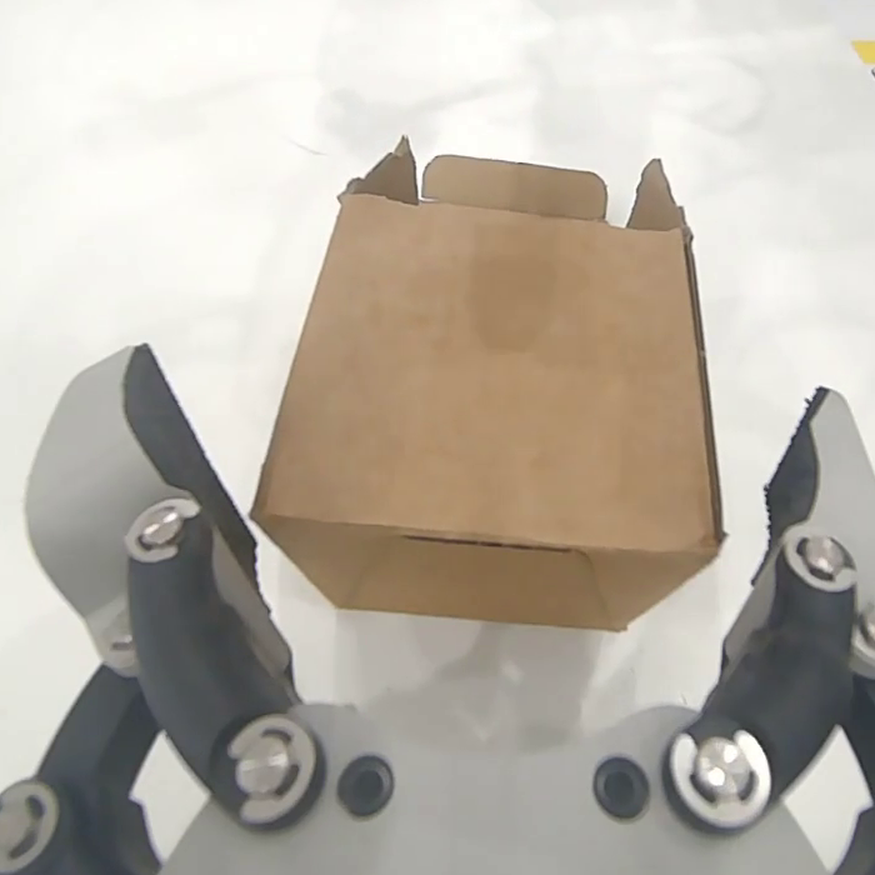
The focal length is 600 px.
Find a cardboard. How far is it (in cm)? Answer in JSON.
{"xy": [495, 439], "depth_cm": 11.0}
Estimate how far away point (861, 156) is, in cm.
29.1
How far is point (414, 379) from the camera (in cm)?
11.3
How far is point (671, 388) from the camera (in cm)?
12.7
